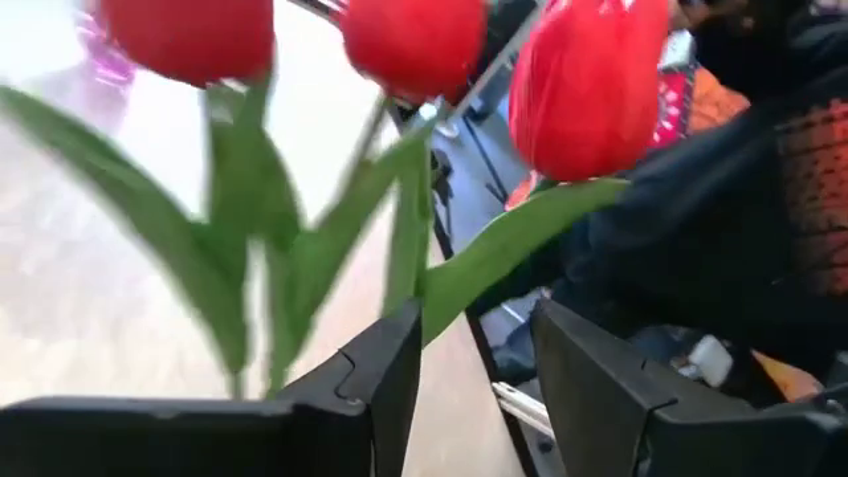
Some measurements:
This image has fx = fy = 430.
tip-to-red-budded flower at 202,40 offset (cm) = 5.9 left / 6.5 up / 0.4 forward
